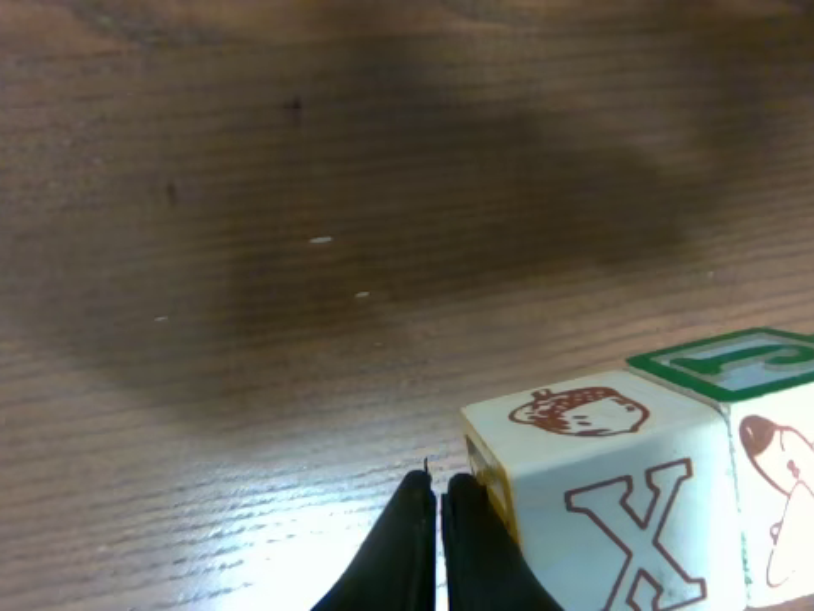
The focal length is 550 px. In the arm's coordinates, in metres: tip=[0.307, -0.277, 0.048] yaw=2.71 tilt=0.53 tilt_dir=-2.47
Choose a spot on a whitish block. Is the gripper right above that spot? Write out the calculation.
Whitish block: at (599, 450)
Going straight down, the gripper lands at: (387, 434)
Offset right in the image ≈ 0.018 m
Offset up in the image ≈ 0.014 m, after correcting for the viewing angle (in raw pixels, the point is below the landing spot)
Image right, in the arm's axes = (cos(yaw), sin(yaw)) = (cos(2.71), sin(2.71)) = (-0.908, 0.418)
Image up, in the arm's axes = (-sin(yaw), cos(yaw)) = (-0.418, -0.908)
Move = offset right × image right + offset up × image up = 0.018 × (-0.908, 0.418) + 0.014 × (-0.418, -0.908) = (-0.022, -0.005) m
New position = tip + move = (0.307, -0.277) + (-0.022, -0.005) = (0.285, -0.282) m
Length of the move = √((-0.022)² + (-0.005)²) = 0.023 m
Lined up (within 0.02 m)? 0.023 ≥ 0.02, so no
